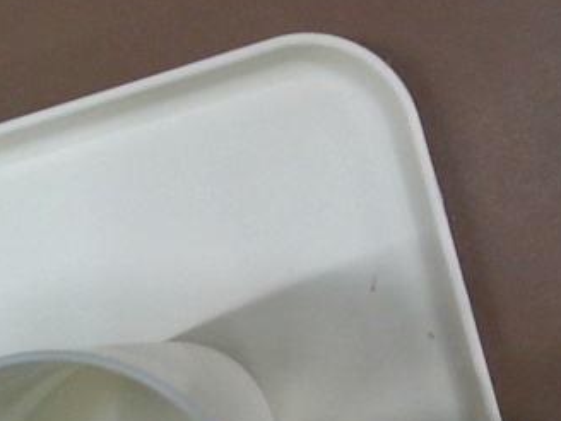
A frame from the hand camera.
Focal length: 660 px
Q1. distance camera the spot at x=560, y=48
A rough figure will do.
A1. Close to 7 inches.

Q2. What's the distance from my viewpoint to the spot at x=21, y=250? A rough figure will do.
A2. Depth: 8 inches.

Q3. From this vantage point, how far off is the spot at x=144, y=416? A rough figure will do.
A3. Estimated at 8 inches.

Q4. Checking: how far is the spot at x=216, y=106 from my camera right now? A rough figure will do.
A4. Looks like 8 inches.

